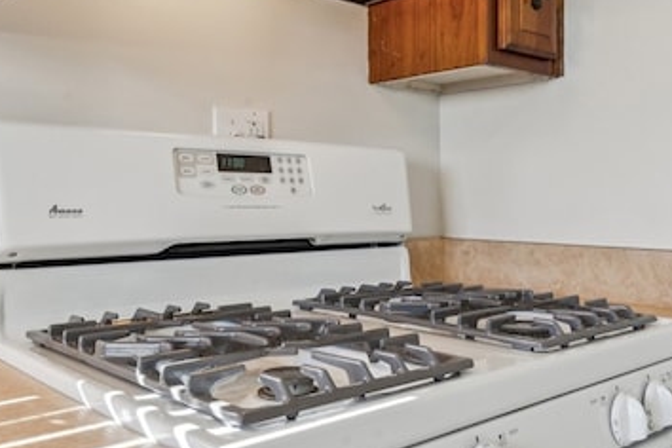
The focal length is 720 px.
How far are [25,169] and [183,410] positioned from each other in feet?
1.76

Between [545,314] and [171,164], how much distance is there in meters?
0.61

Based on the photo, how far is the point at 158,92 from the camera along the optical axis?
1290 mm

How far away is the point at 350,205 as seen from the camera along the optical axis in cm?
136

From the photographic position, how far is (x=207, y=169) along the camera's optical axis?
1.19 metres

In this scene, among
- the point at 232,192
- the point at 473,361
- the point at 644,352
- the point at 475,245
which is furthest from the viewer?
the point at 475,245

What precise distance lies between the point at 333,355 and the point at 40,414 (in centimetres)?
28

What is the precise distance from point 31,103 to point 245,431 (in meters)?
0.80

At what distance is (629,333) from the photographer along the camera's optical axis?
3.17 ft

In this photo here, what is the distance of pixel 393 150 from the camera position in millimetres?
1506

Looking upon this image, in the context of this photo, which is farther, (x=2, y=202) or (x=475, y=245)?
(x=475, y=245)

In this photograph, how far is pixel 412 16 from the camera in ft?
5.02

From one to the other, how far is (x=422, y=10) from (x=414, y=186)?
16.1 inches

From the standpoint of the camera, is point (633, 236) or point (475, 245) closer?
point (633, 236)

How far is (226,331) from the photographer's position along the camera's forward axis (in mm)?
878

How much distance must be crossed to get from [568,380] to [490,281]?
819mm

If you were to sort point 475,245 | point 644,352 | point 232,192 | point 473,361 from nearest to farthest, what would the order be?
point 473,361
point 644,352
point 232,192
point 475,245

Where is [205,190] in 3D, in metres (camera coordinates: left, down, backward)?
(0.21, -0.05, -1.18)

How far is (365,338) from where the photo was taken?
83 cm

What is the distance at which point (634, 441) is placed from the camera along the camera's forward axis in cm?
85

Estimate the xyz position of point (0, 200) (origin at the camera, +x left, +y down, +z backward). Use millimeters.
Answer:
(447, -32, -983)

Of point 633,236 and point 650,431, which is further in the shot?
point 633,236

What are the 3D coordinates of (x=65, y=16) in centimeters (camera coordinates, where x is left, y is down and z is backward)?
(44, -34, -118)
